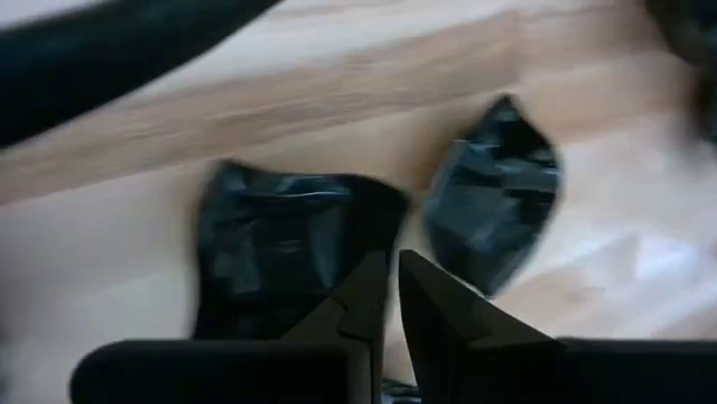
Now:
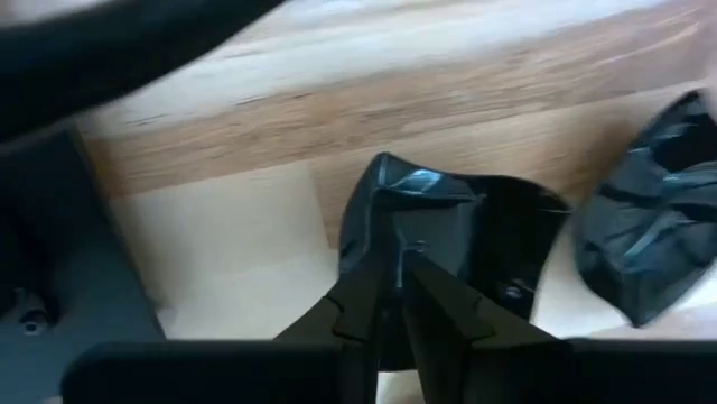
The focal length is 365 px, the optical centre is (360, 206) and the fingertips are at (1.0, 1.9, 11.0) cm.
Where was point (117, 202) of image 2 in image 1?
out of view
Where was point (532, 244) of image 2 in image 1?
[383, 237]
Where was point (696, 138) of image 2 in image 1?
[514, 135]
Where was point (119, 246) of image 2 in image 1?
out of view
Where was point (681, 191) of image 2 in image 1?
[513, 179]
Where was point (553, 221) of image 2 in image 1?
[397, 216]
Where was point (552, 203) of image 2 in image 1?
[396, 198]
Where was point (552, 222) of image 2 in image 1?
[396, 217]
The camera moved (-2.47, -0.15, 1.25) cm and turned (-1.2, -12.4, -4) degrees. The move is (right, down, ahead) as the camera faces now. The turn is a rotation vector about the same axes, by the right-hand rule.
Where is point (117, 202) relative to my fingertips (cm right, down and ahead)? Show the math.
In image 1: out of view, so can't triangulate
Estimated depth ≈ 14.4 cm
Right of the camera ≈ -9.8 cm
Down from the camera ≈ -0.1 cm
From the fingertips = (right, down, depth) − fingertips = (-9.8, -0.1, 14.4) − (1.0, 1.9, 11.0) = (-10.8, -2.0, 3.4) cm
Would the fingertips close on that exact spot? no
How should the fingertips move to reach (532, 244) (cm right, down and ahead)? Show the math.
In image 1: (383, 237)
Lens distortion: small
With the camera's turn undone = (383, 237) rotated by (1.2, 12.4, 4) degrees = (462, 235)
Disparity in x = 462 − 532 = -70 px
Pixels from centre = 462 − 360 = 102 px
Depth = (focal length × move right − pixels from centre × move ahead) ÷ disparity = (365 × (-2.47) − 102 × 1.25) ÷ (-70) = (-901.55 − 127.5) ÷ (-70) = -1029.05 ÷ (-70) = 14.7 cm
Right of the camera = (x − centre x) × depth ÷ focal length = (532 − 360) × 14.7 ÷ 365 = 6.9 cm
Down from the camera = (y − centre y) × depth ÷ focal length = (244 − 206) × 14.7 ÷ 365 = 1.5 cm
From the fingertips = (right, down, depth) − fingertips = (6.9, 1.5, 14.7) − (1.0, 1.9, 11.0) = (5.9, -0.4, 3.7) cm
Would the fingertips close on that exact spot? no
